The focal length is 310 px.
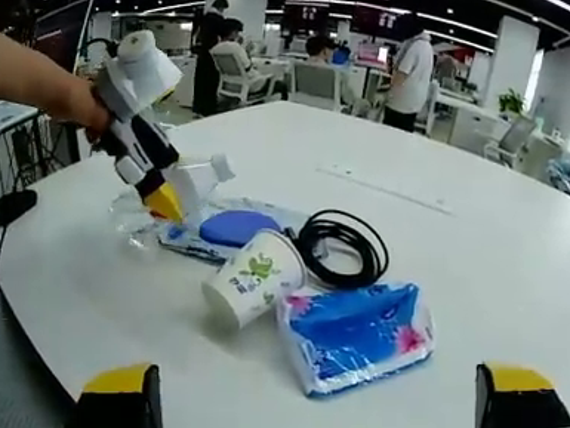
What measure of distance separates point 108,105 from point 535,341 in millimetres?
540

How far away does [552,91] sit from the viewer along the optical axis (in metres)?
3.603

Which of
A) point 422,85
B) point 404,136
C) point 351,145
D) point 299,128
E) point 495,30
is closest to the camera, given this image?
point 351,145

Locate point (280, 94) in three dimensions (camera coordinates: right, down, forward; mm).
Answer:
(-65, -1275, 3157)

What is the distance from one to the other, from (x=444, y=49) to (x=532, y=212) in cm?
573.3

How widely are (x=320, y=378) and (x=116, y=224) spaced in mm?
348

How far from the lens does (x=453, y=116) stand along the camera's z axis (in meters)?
2.762

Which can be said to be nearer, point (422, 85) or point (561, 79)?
point (422, 85)

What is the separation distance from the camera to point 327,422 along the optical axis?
0.658ft

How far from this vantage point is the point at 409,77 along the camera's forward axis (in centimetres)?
233.3

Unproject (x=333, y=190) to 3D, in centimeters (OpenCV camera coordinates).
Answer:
(8.8, -4.3, 56.0)

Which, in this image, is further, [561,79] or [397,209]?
[561,79]

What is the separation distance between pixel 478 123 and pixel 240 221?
3117 mm

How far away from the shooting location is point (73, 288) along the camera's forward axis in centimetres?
29.1

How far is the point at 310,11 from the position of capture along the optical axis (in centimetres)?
321.3

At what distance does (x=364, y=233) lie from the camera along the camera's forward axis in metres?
0.445

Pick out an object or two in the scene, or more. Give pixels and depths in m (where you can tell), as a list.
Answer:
- round white table (545,316): 0.301 m
- blue tissue pack (356,326): 0.259 m
- blue disc (224,230): 0.398 m
- paper cup (253,279): 0.266 m
- water bottle (191,185)
- coiled black cable (342,246)

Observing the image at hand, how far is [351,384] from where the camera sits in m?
0.228
